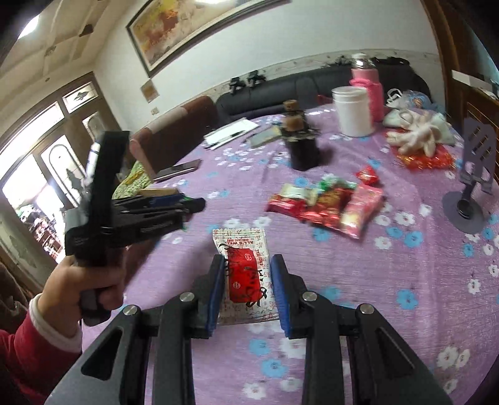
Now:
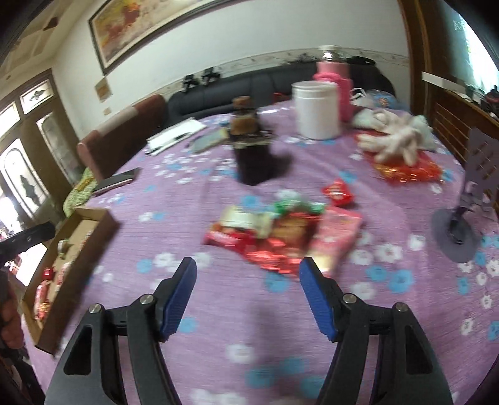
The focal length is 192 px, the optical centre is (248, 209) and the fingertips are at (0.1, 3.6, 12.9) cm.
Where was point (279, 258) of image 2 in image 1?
[323, 216]
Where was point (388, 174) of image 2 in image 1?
[407, 162]
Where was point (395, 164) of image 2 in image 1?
[416, 155]
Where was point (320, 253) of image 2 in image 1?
[351, 213]
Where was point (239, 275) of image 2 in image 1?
[291, 231]
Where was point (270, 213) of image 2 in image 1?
[316, 189]
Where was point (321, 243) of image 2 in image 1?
[352, 206]
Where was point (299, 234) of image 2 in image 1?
[338, 200]
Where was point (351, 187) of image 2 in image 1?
[377, 171]
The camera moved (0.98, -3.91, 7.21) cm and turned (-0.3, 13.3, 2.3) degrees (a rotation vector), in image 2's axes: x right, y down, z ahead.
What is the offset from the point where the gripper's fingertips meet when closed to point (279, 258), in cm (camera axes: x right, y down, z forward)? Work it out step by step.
Same point in image 1: (323, 216)
Lens distortion: small
With the camera's turn undone = (323, 216) rotated by (0.3, -13.3, -2.3) degrees = (275, 213)
Disparity in y = 213 - 258 = -45 px
Pixels from centre = 213 - 209 = 4 px
Depth = (focal length * move down - pixels from centre * move ahead) / disparity = (192 * (-3.91) - 4 * 7.21) / (-45) = (-750.72 - 28.84) / (-45) = -779.56 / (-45) = 17.3 cm
Right of the camera ~ 2.9 cm
Down from the camera ~ 4.6 cm
From the fingertips = (right, down, depth) - fingertips = (2.9, 4.6, 17.3) - (0.1, 3.6, 12.9) = (2.8, 1.0, 4.4) cm
If I closed now, would that point be between the fingertips? no
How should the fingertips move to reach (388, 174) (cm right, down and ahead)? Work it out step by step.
Same point in image 1: (407, 162)
Lens distortion: too large to triangulate
Estimated depth ~ 19.8 cm
Right of the camera ~ 18.2 cm
Down from the camera ~ -4.5 cm
From the fingertips = (right, down, depth) - fingertips = (18.2, -4.5, 19.8) - (0.1, 3.6, 12.9) = (18.1, -8.1, 6.9) cm
If I closed now, would that point be between the fingertips? no
